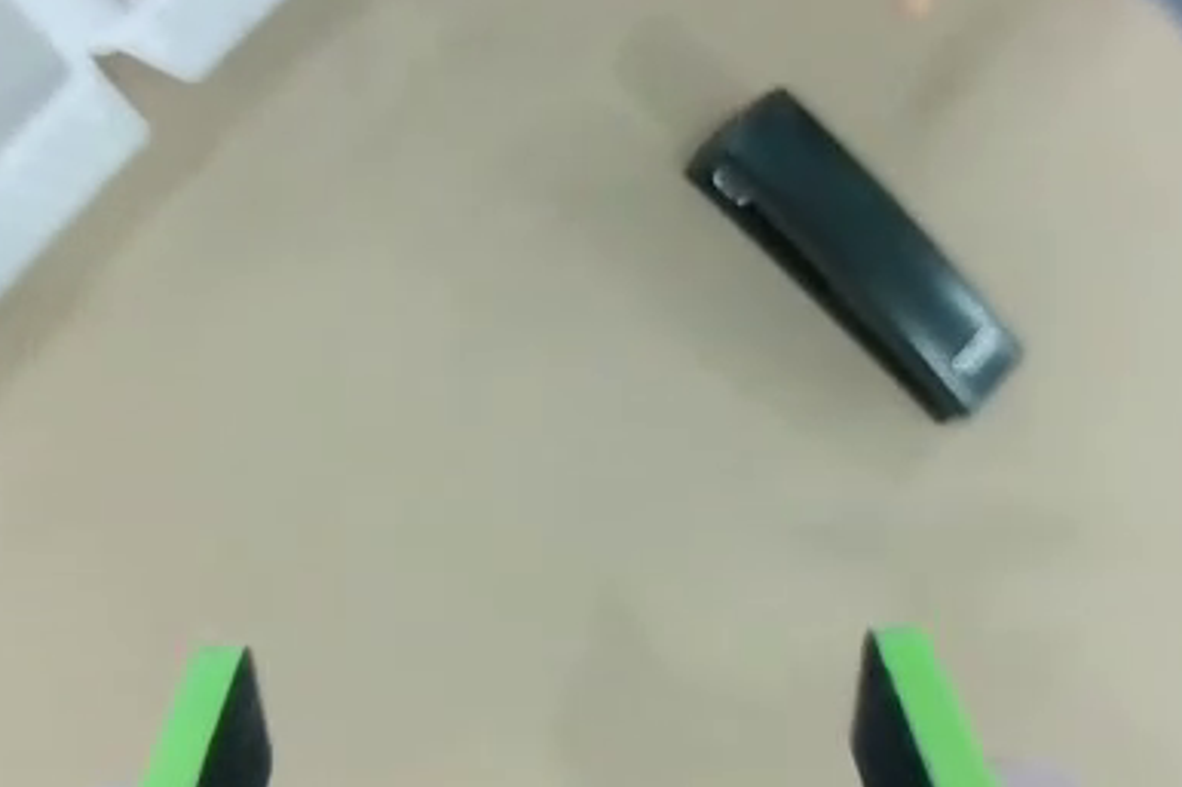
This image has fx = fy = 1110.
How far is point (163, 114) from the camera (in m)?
0.379
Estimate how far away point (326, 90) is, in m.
0.374
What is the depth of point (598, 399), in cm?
35.8
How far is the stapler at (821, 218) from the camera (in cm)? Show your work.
Real size ≈ 11.4 cm
Edge pixels: (724, 120), (994, 391)
Apparent size = √((994 − 724)² + (391 − 120)²) = 383 px
Distance from the camera = focal length × real size ÷ apparent size = 1110 × 11.4 ÷ 383 = 33.0 cm
